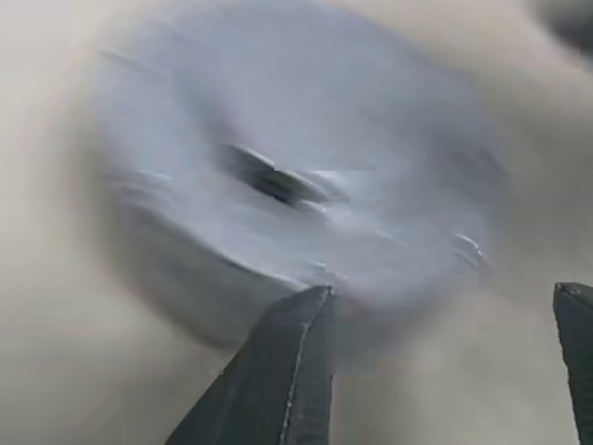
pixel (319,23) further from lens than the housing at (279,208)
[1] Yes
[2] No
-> 1
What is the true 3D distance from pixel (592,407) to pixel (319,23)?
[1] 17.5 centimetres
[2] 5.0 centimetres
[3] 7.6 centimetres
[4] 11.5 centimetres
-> 4
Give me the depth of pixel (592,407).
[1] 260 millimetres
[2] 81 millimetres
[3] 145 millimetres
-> 2
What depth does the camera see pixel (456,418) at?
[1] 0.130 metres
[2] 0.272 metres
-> 1
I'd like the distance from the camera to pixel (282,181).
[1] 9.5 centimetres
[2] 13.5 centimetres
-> 2
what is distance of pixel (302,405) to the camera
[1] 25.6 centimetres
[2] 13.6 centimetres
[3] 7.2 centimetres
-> 3
